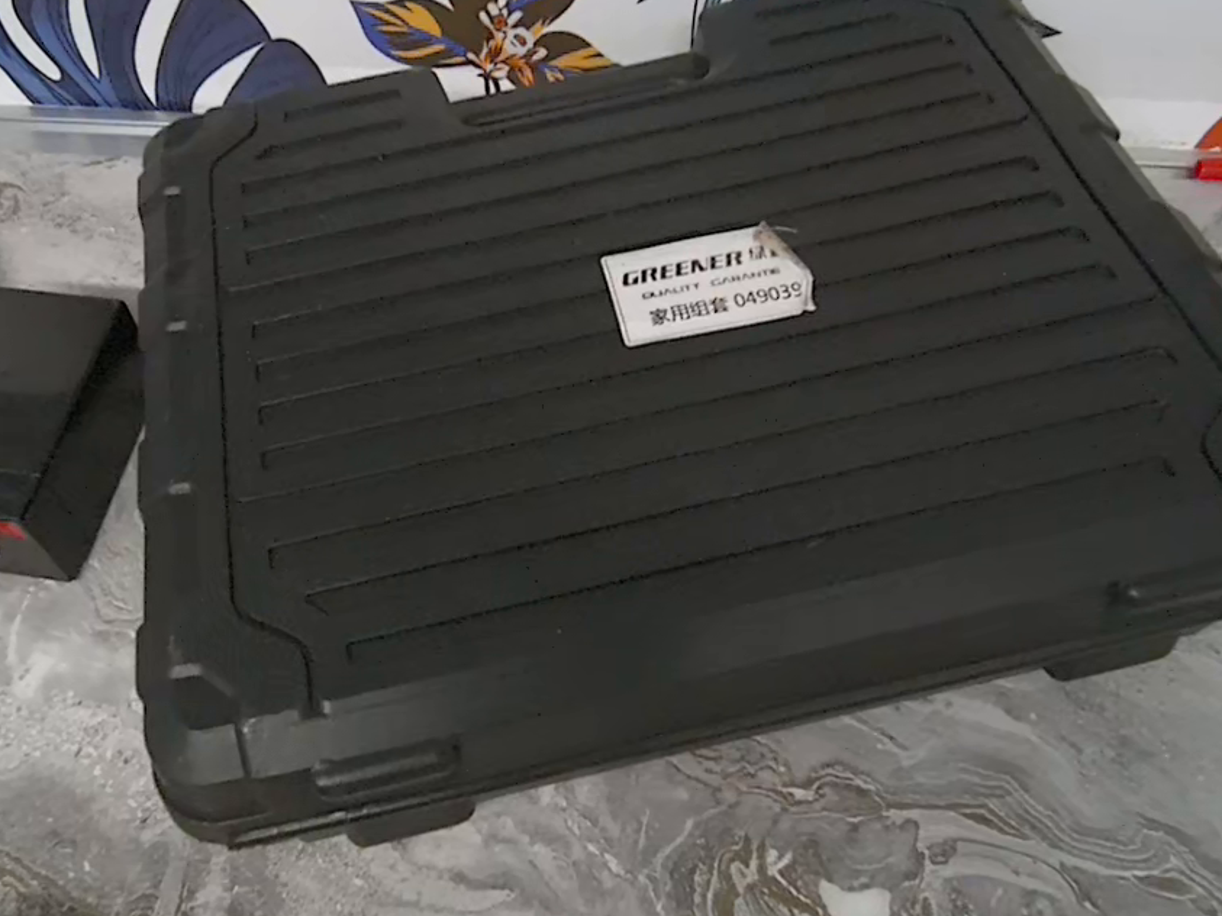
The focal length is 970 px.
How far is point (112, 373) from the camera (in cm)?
38.9
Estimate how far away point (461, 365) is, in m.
0.322
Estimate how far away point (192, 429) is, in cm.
31.7
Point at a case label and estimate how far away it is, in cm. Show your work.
Pixel: (706, 283)
Edge pixels: (614, 304), (804, 264)
Span in the image = sqrt((804 - 614)^2 + (304 - 264)^2) = 194 px
Real span ≈ 6.6 cm
Depth = focal length * real span / span in the image = 970 * 6.6 / 194 = 33.0 cm
